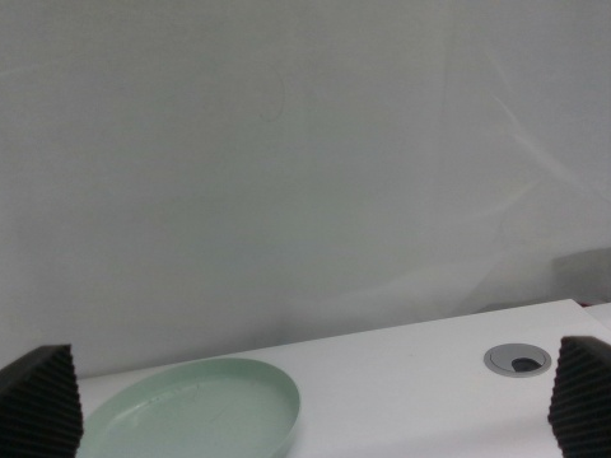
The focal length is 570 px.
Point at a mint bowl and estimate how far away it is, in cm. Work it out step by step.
Position in the image: (195, 410)
Edge pixels: (98, 407), (299, 407)
Span in the image = 299 - 98 = 201 px
Actual span ≈ 18.1 cm
Distance = focal length · actual span / span in the image = 570 · 18.1 / 201 = 51.3 cm
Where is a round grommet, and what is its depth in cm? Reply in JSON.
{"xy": [518, 359], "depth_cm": 51.3}
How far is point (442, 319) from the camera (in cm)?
61.7
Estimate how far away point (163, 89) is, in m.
0.550
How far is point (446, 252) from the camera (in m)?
0.633
